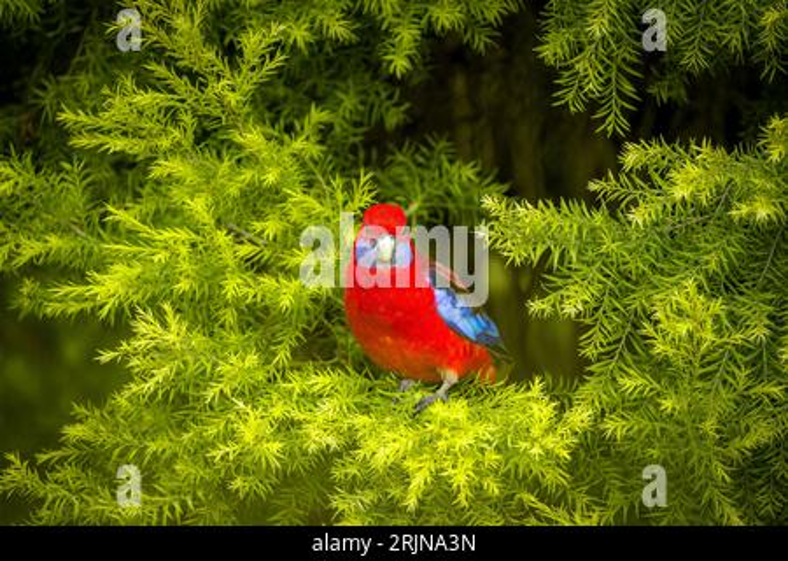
Is the point at 610,35 less than 2.5 meters out from the lens?
Answer: yes
Say which is more distant from the camera: the point at 323,400 or the point at 337,93. Tell me briefly.
Answer: Farther: the point at 337,93
What's the depth of the red parrot in this frame? Answer in a sentence.
Answer: That's 1.30 meters.
Give me the range from the camera to the point at 468,209. Tell me briefly.
Answer: Roughly 1.55 meters from the viewpoint.
